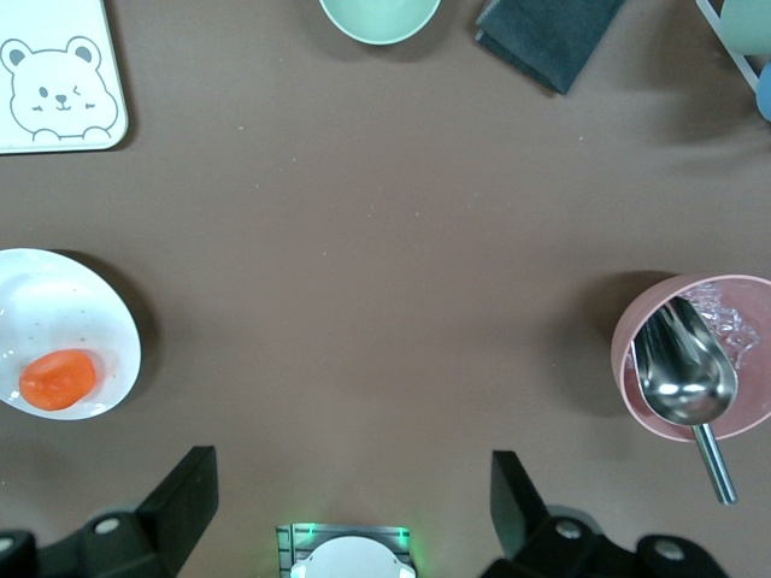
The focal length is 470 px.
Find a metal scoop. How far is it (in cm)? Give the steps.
Position in the image: (680, 373)
Opposite edges: (668, 422), (736, 380)
Span in the image = √((736 − 668)² + (422 − 380)²) = 80 px
Actual span ≈ 8.3 cm
Depth = focal length × actual span / span in the image = 470 × 8.3 / 80 = 48.8 cm
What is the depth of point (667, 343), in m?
0.529
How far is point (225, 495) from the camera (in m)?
0.666
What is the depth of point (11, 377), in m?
0.584
